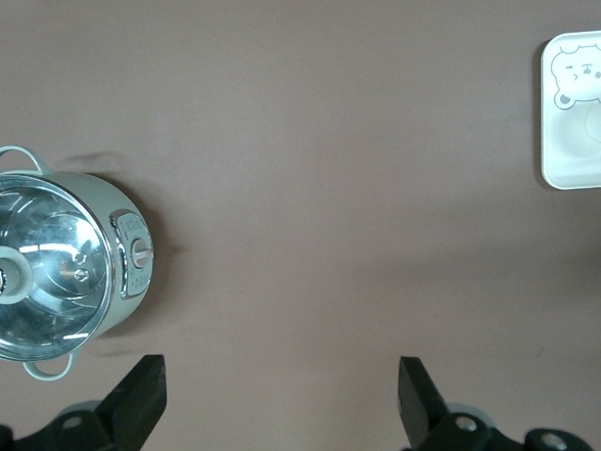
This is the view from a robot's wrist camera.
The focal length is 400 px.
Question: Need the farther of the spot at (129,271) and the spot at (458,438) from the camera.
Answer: spot at (129,271)

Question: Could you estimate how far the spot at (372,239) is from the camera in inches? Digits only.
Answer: 24

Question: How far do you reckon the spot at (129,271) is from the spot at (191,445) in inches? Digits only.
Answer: 13

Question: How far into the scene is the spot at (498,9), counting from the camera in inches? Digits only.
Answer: 22

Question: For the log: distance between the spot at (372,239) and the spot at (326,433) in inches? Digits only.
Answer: 13

